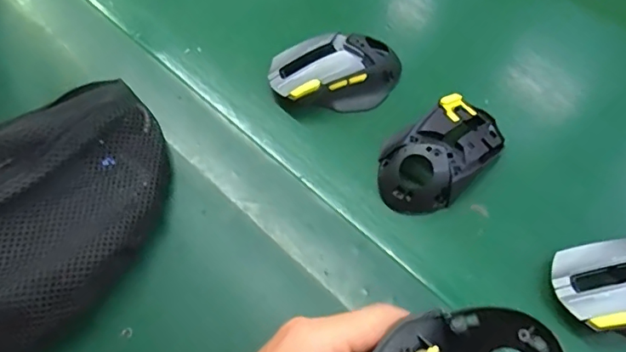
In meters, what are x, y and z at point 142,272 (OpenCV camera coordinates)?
(-0.128, 0.072, 0.392)

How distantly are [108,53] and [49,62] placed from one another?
0.065m

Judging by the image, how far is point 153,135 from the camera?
42.2 centimetres

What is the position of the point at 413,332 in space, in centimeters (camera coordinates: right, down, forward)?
(4.6, 7.1, 23.7)

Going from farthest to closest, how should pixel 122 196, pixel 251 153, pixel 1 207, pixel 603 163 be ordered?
1. pixel 603 163
2. pixel 251 153
3. pixel 122 196
4. pixel 1 207

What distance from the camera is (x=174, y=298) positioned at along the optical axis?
398 mm

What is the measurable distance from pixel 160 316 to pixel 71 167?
0.128 metres

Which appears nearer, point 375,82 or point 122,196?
point 122,196

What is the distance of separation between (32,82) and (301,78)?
0.897 feet

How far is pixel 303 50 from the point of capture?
46.6 cm

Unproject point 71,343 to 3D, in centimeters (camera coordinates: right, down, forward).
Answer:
(-16.9, 11.8, 36.7)

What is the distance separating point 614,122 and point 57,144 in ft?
4.234

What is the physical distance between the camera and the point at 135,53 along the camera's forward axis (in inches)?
19.01

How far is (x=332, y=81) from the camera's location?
1.459 ft

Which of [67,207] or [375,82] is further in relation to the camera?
[375,82]

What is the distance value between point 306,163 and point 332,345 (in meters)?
0.229

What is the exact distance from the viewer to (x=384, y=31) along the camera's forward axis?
1.393m

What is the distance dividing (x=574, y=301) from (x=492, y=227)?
77mm

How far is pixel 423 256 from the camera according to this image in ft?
1.291

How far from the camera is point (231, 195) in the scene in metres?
0.414

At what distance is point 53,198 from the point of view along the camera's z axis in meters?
0.368

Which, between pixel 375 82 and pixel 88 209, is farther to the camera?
pixel 375 82

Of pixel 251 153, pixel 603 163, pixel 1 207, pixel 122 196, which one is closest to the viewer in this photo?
pixel 1 207
